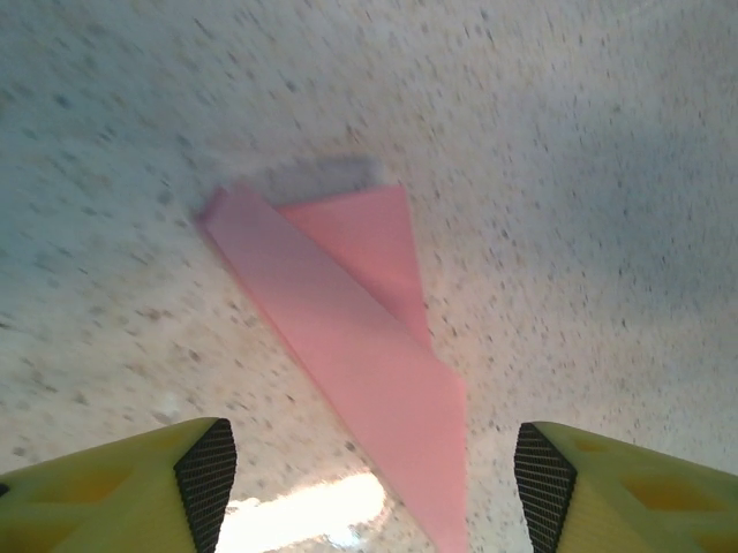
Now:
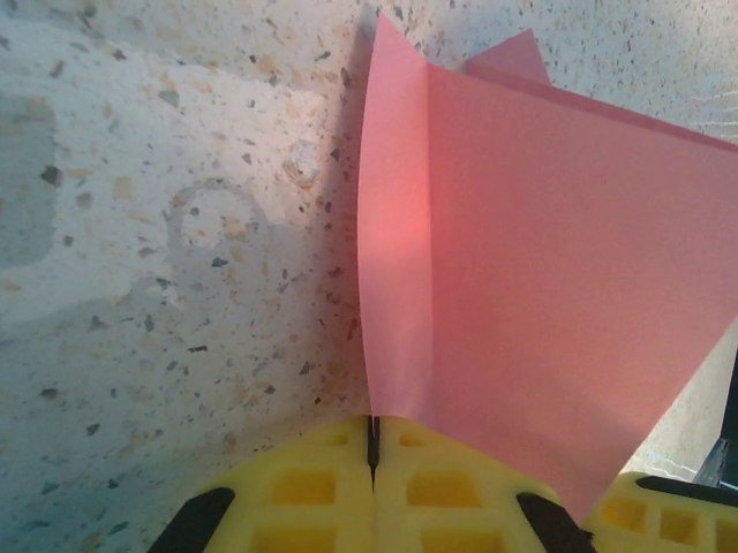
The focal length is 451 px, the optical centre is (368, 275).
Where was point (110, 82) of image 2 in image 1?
[48, 402]
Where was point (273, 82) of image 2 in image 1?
[143, 374]
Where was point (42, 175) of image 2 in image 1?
[14, 452]
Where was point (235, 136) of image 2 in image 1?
[120, 408]
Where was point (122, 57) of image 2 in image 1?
[55, 389]
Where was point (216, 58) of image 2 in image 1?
[106, 373]
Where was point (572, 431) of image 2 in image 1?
out of view
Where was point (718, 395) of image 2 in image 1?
out of view
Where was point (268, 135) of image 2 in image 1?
[141, 402]
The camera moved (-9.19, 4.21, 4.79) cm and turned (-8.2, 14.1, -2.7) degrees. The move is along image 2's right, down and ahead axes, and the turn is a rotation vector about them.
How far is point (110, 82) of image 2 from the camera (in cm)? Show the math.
Same point in image 1: (48, 402)
Lens distortion: small
Without the rotation = (48, 402) rotated by (8.2, -14.1, 2.7) degrees = (-150, 336)
Disparity in x = -150 - 110 = -260 px
Pixels from centre = -150 - 368 = -518 px
Depth = (focal length * move right - pixels from centre * move ahead) / disparity = (451 * (-9.19) - (-518) * 4.79) / (-260) = (-4144.69 - (-2481.22)) / (-260) = -1663.47 / (-260) = 6.4 cm
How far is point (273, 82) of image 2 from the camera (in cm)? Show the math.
Same point in image 1: (143, 374)
Lens distortion: small
Without the rotation = (143, 374) rotated by (8.2, -14.1, 2.7) degrees = (-15, 304)
Disparity in x = -15 - 273 = -288 px
Pixels from centre = -15 - 368 = -383 px
Depth = (focal length * move right - pixels from centre * move ahead) / disparity = (451 * (-9.19) - (-383) * 4.79) / (-288) = (-4144.69 - (-1834.57)) / (-288) = -2310.12 / (-288) = 8.0 cm
